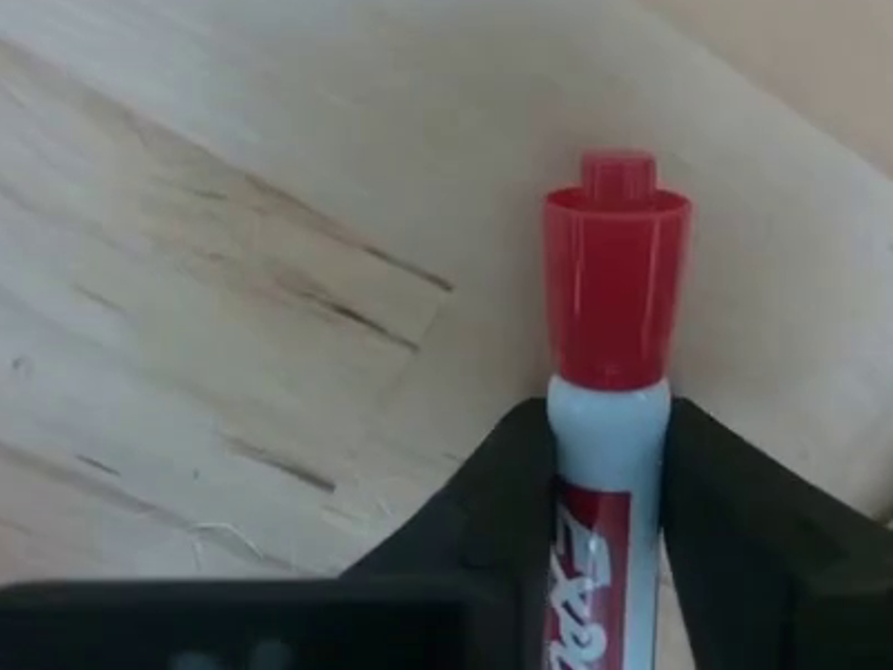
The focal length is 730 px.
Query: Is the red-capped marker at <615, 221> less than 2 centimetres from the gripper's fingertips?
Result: Nope.
